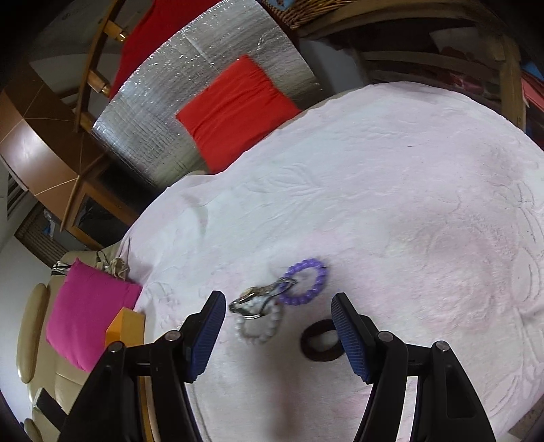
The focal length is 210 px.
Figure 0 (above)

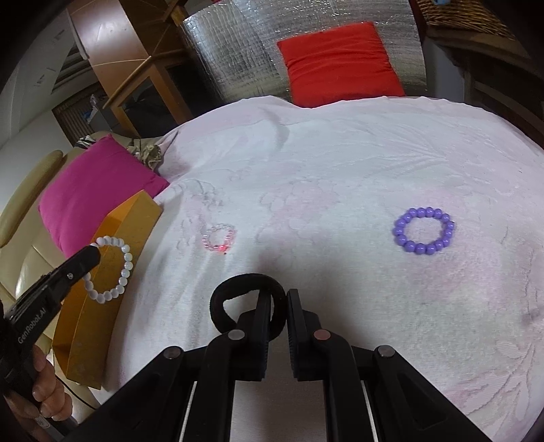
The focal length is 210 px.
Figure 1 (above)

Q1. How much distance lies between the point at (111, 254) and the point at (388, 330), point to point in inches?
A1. 14.6 in

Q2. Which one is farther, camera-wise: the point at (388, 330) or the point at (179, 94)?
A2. The point at (179, 94)

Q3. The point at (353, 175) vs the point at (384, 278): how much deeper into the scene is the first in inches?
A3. 3.3 in

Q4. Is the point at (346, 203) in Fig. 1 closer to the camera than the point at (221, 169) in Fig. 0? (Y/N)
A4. Y

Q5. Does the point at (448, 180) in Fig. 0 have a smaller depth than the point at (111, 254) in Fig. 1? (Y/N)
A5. Y

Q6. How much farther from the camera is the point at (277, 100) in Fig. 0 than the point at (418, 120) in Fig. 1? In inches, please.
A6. 14.2 in

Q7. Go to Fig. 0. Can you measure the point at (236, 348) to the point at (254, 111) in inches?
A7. 28.8 in

